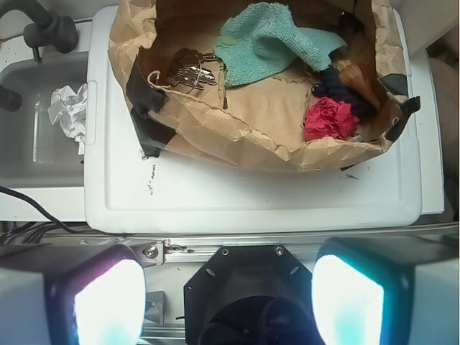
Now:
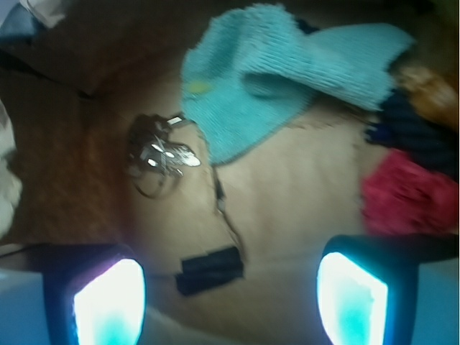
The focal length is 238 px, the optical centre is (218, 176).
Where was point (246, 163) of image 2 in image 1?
[244, 91]
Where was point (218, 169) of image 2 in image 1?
[226, 90]
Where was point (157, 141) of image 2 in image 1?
[194, 65]
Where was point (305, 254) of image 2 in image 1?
[268, 149]
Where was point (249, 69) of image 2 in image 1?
[263, 33]
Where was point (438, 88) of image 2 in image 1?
[353, 68]
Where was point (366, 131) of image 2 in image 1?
[313, 87]
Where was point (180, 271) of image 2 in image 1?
hidden
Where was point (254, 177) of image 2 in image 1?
[248, 100]
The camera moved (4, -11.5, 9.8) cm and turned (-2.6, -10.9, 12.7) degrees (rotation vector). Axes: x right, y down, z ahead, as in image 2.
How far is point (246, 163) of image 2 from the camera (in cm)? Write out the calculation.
In image 1: (244, 91)
Lens distortion: small
Without the rotation = (244, 91) rotated by (2.6, 10.9, -12.7) degrees = (270, 67)
Shift in y = 67 - 163 = -96 px
Pixels from centre = 67 - 176 = -109 px
Depth = (focal length * move down - pixels from centre * move ahead) / shift = (238 * (-11.5) - (-109) * 9.8) / (-96) = (-2737 - (-1068.2)) / (-96) = -1668.8 / (-96) = 17.4 cm
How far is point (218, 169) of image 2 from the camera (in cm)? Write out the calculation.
In image 1: (226, 90)
Lens distortion: small
Without the rotation = (226, 90) rotated by (2.6, 10.9, -12.7) degrees = (251, 71)
Shift in y = 71 - 169 = -98 px
Pixels from centre = 71 - 176 = -105 px
Depth = (focal length * move down - pixels from centre * move ahead) / shift = (238 * (-11.5) - (-105) * 9.8) / (-98) = (-2737 - (-1029)) / (-98) = -1708 / (-98) = 17.4 cm
